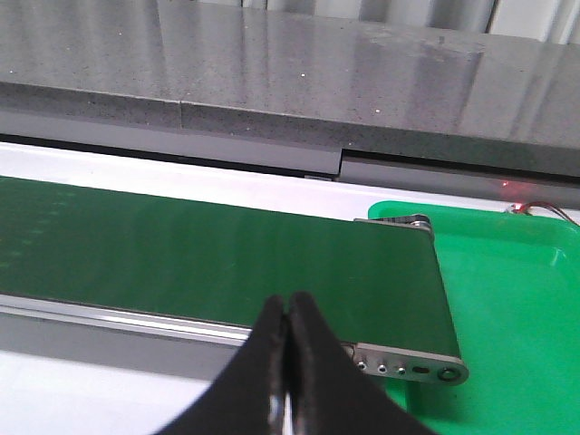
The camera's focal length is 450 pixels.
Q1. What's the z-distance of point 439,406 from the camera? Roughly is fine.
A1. Point 439,406 sits about 36cm away.

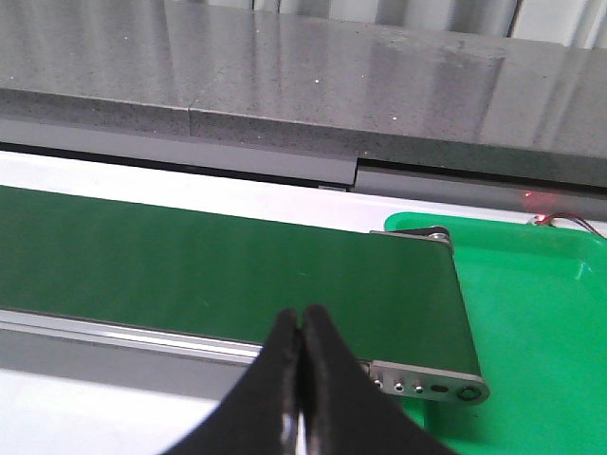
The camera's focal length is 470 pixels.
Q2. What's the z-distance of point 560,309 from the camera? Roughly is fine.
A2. Point 560,309 sits about 48cm away.

